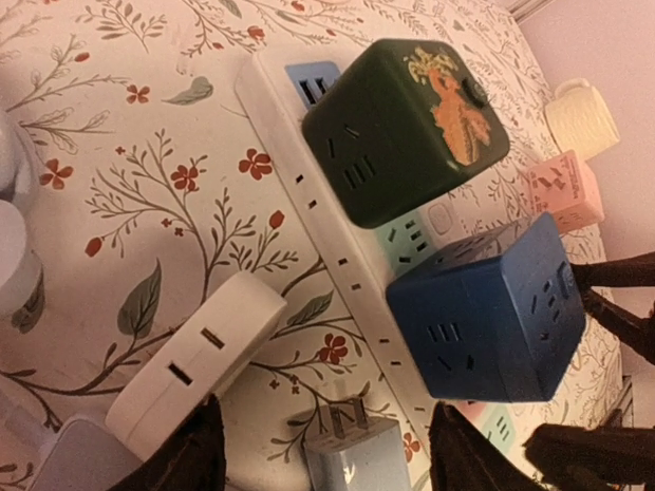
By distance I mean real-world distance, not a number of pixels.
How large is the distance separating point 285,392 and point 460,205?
0.178 m

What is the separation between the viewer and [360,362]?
171mm

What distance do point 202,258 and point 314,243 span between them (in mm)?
55

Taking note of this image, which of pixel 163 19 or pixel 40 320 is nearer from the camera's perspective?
pixel 40 320

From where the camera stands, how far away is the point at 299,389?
0.151 metres

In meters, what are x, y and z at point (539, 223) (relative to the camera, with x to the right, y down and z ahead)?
(0.083, -0.009, 0.125)

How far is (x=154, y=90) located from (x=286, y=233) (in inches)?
3.78

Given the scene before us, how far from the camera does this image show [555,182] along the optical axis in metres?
0.287

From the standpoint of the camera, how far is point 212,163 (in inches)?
6.17

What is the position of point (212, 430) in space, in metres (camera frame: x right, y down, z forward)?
(-0.031, 0.049, 0.084)

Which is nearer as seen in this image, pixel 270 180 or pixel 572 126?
pixel 270 180

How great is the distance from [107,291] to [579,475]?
0.568ft

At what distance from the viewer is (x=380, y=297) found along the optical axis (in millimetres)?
151

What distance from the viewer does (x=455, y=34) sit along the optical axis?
0.343m

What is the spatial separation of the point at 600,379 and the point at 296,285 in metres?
0.429

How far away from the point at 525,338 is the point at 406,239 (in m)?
0.077

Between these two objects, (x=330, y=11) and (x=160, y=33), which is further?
(x=330, y=11)

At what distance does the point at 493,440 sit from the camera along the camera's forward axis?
0.543 feet

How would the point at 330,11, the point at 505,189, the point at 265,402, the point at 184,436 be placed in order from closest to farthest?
the point at 184,436, the point at 265,402, the point at 330,11, the point at 505,189

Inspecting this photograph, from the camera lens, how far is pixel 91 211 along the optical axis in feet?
0.404

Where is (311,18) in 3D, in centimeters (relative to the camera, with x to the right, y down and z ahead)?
(-1.2, -16.1, 22.0)

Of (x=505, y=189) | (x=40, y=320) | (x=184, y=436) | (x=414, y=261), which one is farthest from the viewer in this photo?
(x=505, y=189)

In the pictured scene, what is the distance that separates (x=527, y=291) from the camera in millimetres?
108
